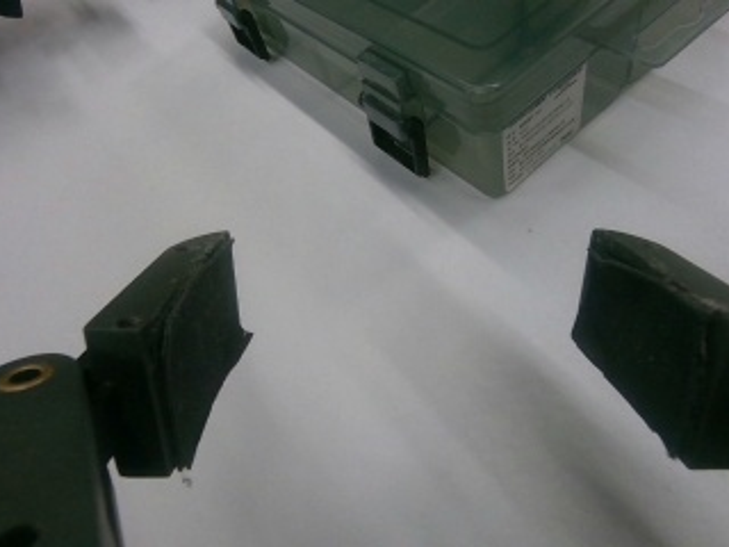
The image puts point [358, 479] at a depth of 13 cm.
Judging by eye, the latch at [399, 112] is 15 cm from the camera.
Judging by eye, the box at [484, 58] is 13 cm from the camera.
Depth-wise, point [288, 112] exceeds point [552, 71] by 8 cm.
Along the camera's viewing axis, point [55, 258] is 21 cm out.
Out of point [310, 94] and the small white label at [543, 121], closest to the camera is the small white label at [543, 121].
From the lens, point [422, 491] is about 12 cm away.
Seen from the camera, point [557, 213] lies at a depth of 15 cm.
